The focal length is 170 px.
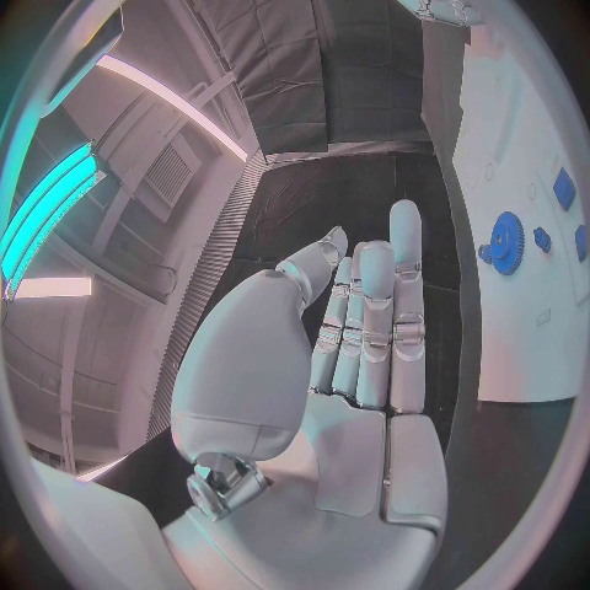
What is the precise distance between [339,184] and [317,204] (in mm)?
182

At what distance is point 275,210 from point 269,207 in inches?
3.00

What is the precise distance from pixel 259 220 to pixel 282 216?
0.180 metres

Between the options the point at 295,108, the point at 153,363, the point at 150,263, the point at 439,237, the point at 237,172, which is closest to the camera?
the point at 439,237

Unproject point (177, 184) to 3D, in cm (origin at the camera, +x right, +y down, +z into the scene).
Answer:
(-131.5, -96.9, 139.0)

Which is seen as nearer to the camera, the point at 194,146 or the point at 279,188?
the point at 279,188

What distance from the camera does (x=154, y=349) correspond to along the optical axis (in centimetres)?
111.9

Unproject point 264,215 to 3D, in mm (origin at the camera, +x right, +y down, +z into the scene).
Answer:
(-232, -448, 1098)

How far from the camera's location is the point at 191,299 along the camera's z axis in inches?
45.48

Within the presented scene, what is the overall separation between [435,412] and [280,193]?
1.335 metres

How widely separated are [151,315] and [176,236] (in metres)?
0.713

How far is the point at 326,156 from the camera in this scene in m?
1.087

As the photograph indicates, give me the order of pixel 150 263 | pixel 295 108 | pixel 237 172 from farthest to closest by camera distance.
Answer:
pixel 237 172 > pixel 150 263 > pixel 295 108

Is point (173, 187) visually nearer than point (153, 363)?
No

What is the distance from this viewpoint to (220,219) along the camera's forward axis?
4.476ft

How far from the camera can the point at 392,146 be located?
88.6cm

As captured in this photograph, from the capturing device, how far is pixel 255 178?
1.369 meters

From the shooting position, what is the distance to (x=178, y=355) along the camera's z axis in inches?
40.00

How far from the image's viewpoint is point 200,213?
4.818 ft

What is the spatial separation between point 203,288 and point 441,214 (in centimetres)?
156.1

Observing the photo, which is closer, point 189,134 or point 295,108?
point 295,108

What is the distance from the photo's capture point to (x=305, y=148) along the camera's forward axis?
112.3 cm

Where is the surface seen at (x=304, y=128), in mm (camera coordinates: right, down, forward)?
(43, -983, 993)
